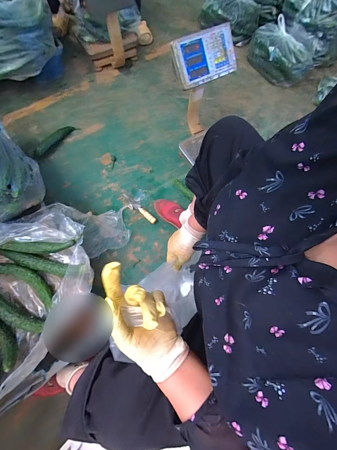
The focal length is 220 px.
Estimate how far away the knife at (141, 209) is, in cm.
93.9
